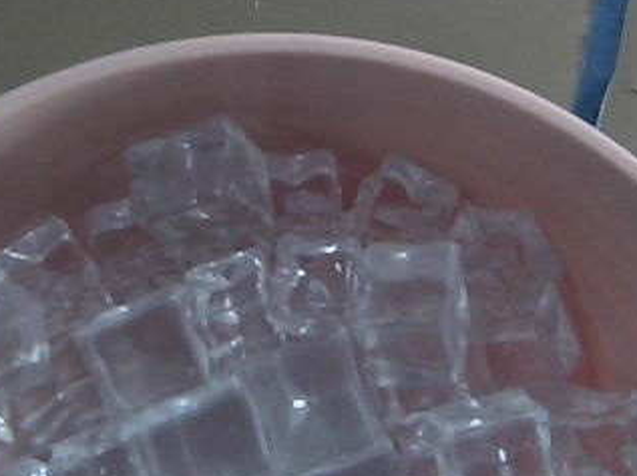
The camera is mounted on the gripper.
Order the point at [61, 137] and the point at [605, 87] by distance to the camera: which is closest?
The point at [61, 137].

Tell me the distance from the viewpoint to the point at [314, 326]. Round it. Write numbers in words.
Twenty centimetres.

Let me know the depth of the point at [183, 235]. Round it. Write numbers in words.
Twenty centimetres.

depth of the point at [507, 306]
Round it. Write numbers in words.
Twenty-one centimetres.

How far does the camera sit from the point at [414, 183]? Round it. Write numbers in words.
Twenty centimetres.

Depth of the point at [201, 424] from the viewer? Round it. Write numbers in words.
Twenty centimetres.

